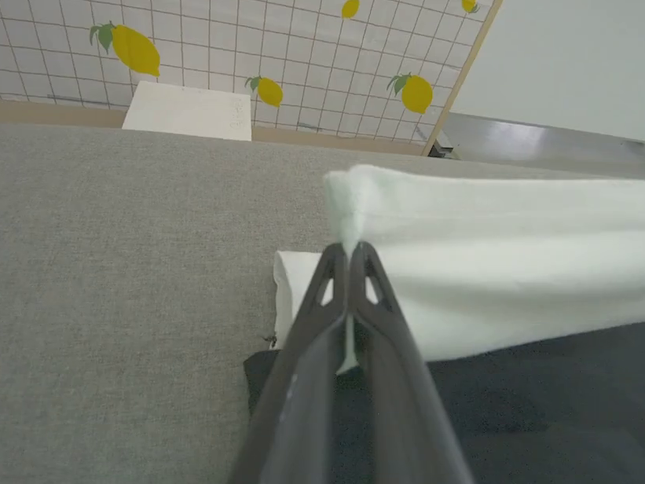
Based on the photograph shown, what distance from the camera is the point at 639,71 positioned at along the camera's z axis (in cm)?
110.7

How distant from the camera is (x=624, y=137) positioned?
1313mm

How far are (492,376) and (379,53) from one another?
29.08 inches

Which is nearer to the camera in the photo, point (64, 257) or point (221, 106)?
point (64, 257)

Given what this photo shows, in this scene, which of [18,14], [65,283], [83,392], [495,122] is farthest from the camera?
[495,122]

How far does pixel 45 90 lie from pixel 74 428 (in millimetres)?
823

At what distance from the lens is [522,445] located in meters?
0.21

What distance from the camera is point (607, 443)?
215 mm

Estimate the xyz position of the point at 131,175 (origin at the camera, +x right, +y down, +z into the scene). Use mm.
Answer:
(-149, -52, 303)

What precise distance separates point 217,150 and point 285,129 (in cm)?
58.7

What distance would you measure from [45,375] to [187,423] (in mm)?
75

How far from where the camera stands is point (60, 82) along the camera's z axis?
75.1cm

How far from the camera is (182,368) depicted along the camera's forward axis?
208 millimetres

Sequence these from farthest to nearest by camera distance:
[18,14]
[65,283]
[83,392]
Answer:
[18,14]
[65,283]
[83,392]

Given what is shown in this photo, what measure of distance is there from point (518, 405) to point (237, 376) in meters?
0.16

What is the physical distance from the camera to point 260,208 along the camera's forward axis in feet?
0.99

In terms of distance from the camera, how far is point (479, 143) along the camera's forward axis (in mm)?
1210

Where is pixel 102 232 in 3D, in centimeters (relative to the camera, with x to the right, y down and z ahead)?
(-14.6, -0.7, 25.9)

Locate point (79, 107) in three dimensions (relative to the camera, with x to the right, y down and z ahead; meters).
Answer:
(-0.504, -0.281, 0.795)

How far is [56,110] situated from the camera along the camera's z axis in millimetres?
794

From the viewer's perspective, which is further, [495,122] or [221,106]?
[495,122]

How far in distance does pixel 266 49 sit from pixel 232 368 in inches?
27.99

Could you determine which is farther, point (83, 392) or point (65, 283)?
point (65, 283)
